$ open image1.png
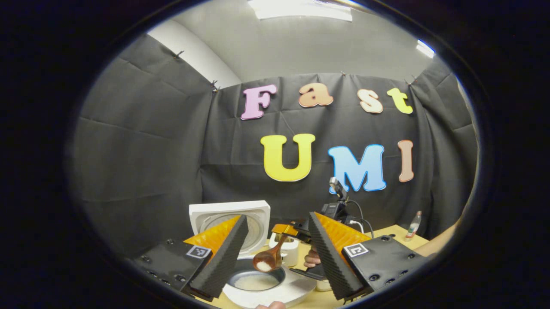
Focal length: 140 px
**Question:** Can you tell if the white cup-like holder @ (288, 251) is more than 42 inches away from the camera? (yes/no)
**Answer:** No

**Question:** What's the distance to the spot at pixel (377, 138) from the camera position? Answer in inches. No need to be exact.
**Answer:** 28

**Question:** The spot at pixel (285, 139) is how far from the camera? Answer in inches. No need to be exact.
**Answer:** 35

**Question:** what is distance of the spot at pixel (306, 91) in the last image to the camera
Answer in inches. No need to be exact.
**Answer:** 36

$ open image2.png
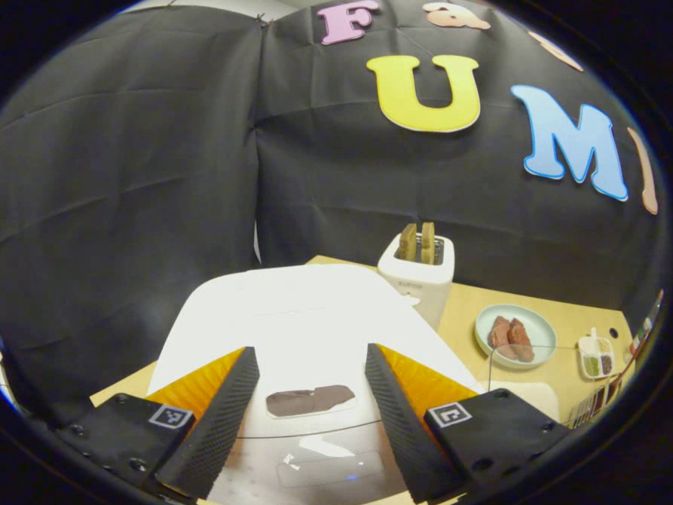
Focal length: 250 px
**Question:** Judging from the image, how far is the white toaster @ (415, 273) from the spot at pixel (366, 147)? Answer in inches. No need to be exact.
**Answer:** 18

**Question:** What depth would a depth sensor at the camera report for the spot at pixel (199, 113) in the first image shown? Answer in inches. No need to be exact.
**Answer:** 38

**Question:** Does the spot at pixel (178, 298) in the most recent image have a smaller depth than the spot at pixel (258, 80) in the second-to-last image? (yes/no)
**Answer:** Yes

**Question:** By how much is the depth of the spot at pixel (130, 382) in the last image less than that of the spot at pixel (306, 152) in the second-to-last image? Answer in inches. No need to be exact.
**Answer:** 22

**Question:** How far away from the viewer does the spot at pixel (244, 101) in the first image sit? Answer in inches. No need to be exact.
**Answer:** 40

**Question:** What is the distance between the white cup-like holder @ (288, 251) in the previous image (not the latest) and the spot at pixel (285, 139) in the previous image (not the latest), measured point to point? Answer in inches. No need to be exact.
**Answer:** 29

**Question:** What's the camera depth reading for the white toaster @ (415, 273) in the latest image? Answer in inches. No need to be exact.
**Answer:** 16

